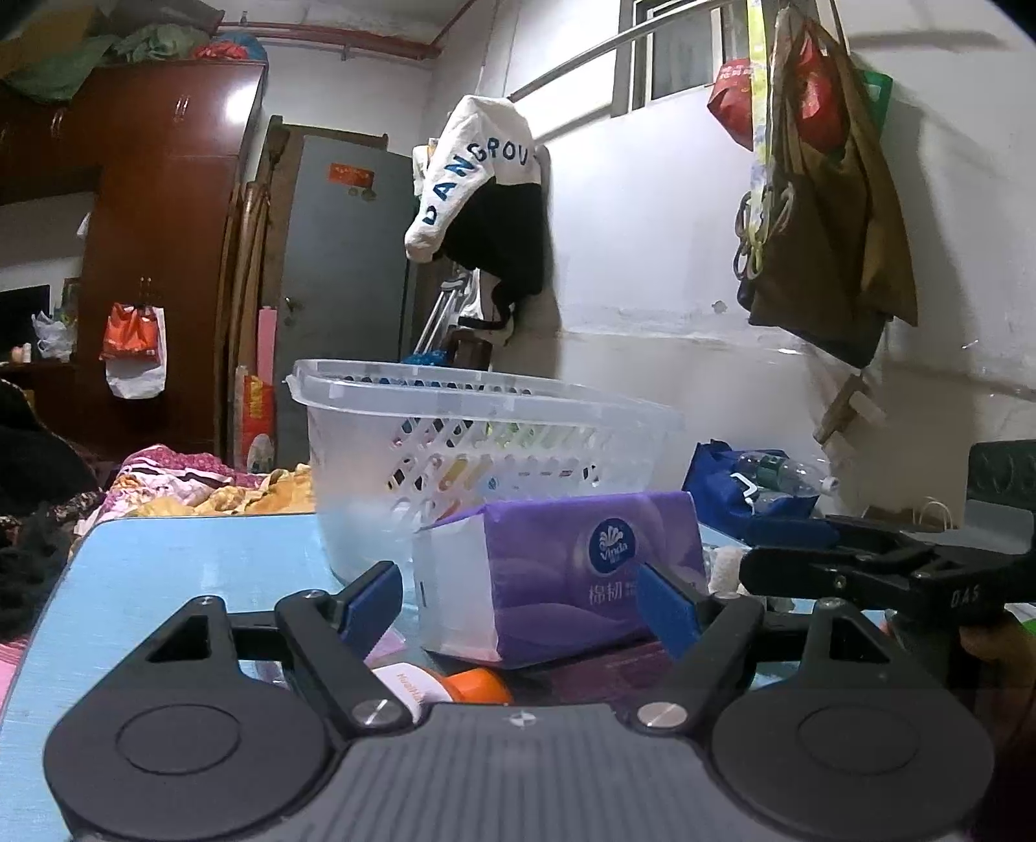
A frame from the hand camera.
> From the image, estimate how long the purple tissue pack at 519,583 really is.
14.1cm
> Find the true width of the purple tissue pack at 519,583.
6.3cm
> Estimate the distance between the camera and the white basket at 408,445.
26.2cm
